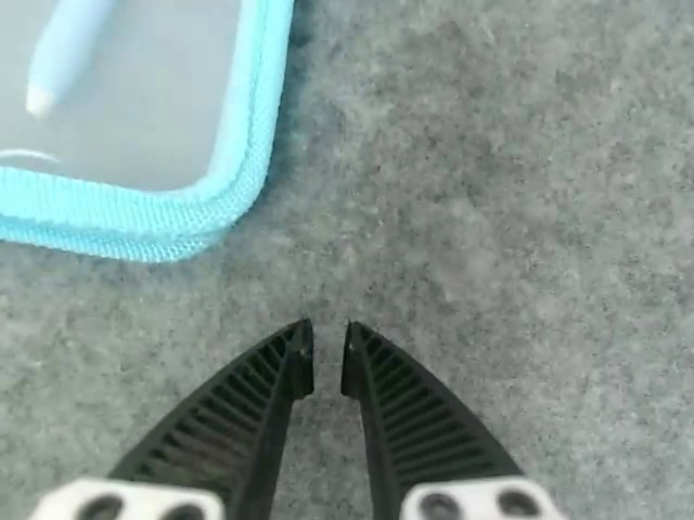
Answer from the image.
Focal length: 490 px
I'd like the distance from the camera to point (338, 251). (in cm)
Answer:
14.4
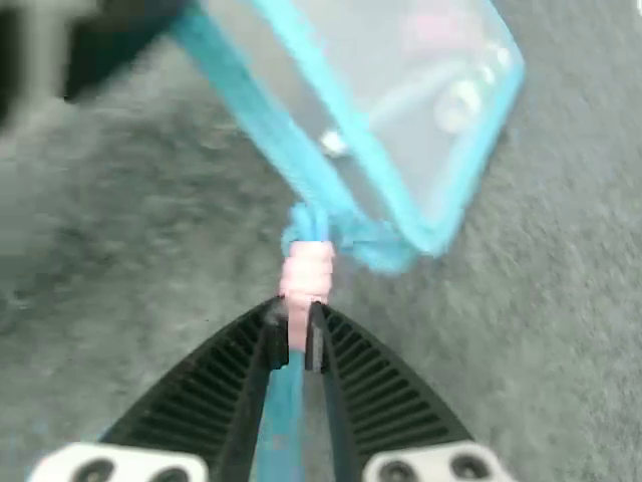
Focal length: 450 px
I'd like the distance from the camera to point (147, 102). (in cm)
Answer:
22.3
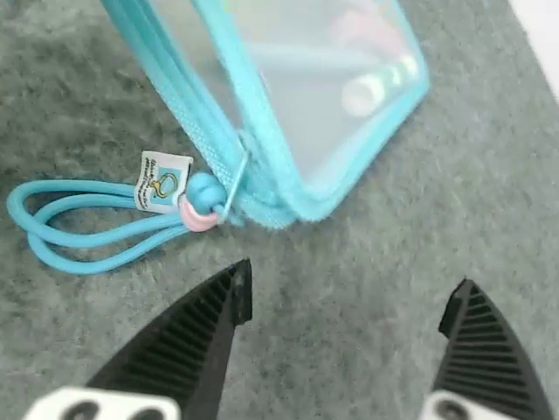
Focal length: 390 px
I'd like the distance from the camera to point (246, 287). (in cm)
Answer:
12.2
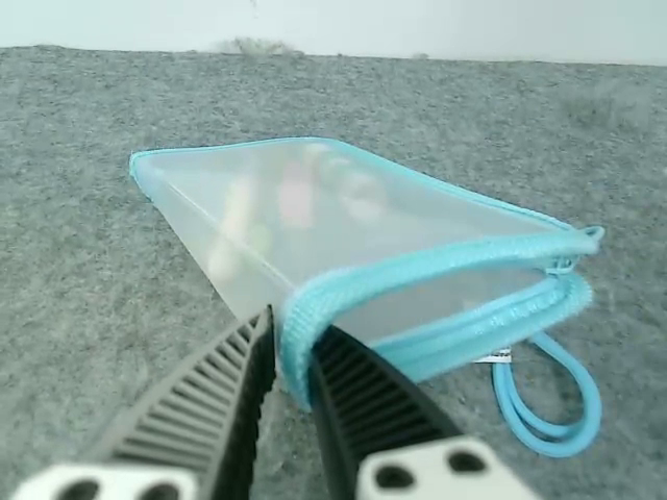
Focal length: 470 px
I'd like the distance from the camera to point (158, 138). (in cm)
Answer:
30.4
